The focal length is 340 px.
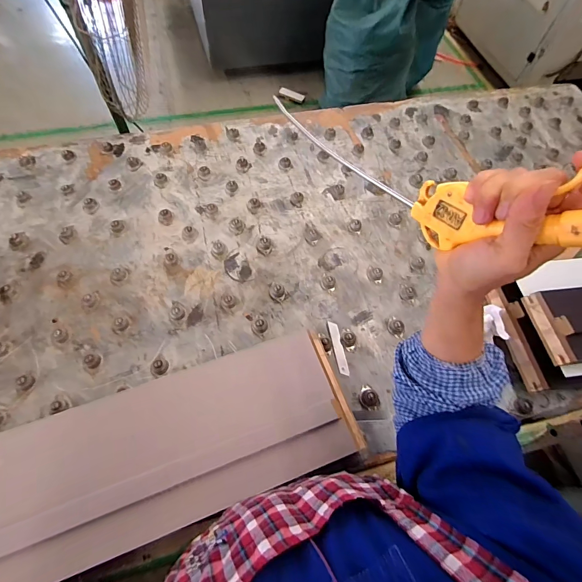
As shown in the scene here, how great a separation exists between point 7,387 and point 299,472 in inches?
20.05

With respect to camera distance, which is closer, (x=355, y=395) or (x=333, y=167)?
(x=355, y=395)

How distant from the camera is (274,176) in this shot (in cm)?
84.0

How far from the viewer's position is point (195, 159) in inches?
33.58

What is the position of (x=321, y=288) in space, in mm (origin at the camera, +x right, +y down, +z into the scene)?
(62, -5, 695)

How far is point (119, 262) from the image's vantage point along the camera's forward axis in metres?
0.701

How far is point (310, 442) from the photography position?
0.538 m

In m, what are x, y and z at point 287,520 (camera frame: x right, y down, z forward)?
(-0.003, 0.201, 0.302)

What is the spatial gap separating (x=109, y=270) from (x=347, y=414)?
53.0cm

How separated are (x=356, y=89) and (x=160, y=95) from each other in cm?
133.0

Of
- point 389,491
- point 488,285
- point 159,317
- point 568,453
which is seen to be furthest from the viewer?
point 568,453

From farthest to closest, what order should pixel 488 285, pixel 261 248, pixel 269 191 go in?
1. pixel 269 191
2. pixel 261 248
3. pixel 488 285

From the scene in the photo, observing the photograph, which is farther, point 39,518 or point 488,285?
point 39,518

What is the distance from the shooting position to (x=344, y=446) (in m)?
0.525

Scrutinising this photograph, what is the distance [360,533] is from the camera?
28.2 centimetres

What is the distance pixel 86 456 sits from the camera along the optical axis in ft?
1.736

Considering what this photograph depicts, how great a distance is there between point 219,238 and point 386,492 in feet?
1.861

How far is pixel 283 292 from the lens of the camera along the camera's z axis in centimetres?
68.1

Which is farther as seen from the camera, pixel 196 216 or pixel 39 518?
pixel 196 216

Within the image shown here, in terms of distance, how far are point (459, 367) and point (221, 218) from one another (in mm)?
586

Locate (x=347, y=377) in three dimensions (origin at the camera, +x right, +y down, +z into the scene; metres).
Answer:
(0.099, 0.152, 0.606)

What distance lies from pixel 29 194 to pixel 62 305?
0.314 m

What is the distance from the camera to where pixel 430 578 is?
23.1cm
